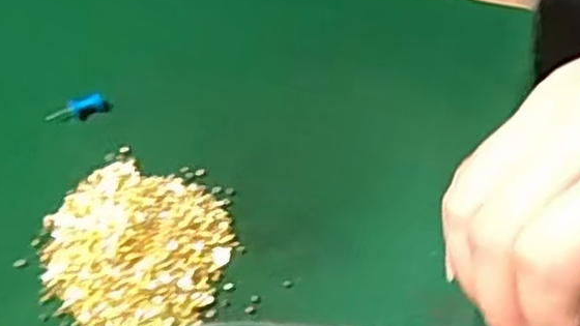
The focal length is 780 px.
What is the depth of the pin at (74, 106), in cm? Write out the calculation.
Edges: (45, 120), (108, 102)
True span ≈ 2.8 cm
Apparent span = sqrt((108 - 45)^2 + (120 - 102)^2) = 66 px
Distance from the camera = focal length * true span / apparent span = 780 * 2.8 / 66 = 33.1 cm
